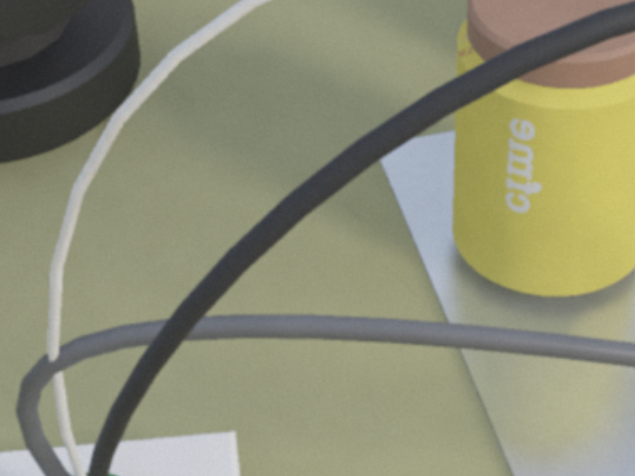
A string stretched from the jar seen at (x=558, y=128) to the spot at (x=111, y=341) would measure 198 millimetres.
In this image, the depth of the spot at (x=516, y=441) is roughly 582 millimetres.
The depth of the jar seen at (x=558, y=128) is 571 millimetres.
